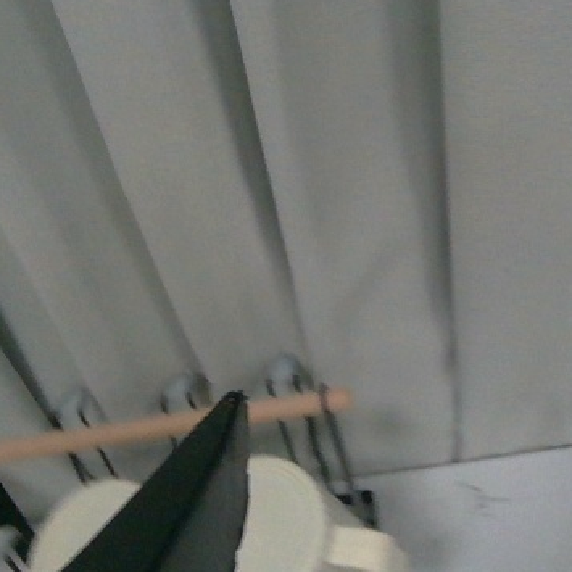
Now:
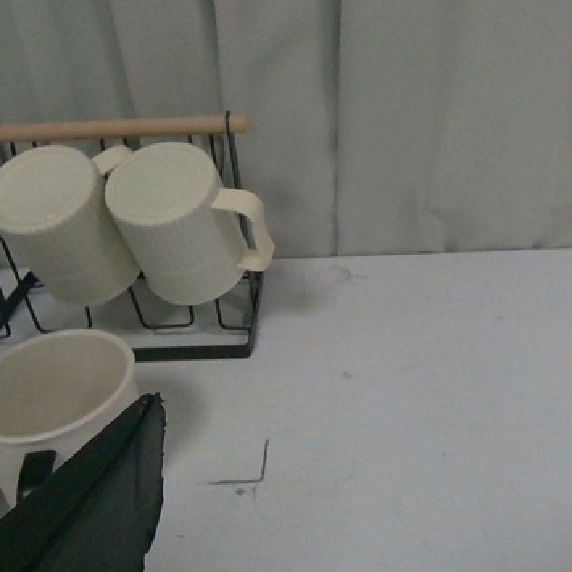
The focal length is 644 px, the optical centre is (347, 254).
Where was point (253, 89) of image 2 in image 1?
[345, 325]
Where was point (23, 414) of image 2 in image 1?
out of view
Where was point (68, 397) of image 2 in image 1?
out of view
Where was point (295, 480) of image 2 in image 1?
out of view
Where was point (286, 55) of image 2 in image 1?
[382, 284]
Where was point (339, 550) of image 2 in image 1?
out of view
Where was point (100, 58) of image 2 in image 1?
[149, 316]
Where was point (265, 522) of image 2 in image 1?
out of view
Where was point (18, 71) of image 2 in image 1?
[53, 336]
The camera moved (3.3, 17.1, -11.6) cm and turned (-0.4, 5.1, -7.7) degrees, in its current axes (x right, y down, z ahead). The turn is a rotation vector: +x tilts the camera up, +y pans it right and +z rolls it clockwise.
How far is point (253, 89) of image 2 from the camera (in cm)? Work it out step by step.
In image 1: (345, 325)
Lens distortion: small
Without the rotation = (345, 325) rotated by (0.4, -5.1, 7.7) degrees = (278, 316)
Shift in y = 316 - 89 = 227 px
Pixels from centre = 316 - 254 = 62 px
Depth = (focal length × move down - pixels from centre × move ahead) / shift = (644 × 17.1 - 62 × (-11.6)) / 227 = (11012.4 - (-719.2)) / 227 = 11731.6 / 227 = 51.7 cm
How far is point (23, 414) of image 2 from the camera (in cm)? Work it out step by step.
In image 1: out of view, so can't triangulate
Estimated depth ≈ 39.2 cm
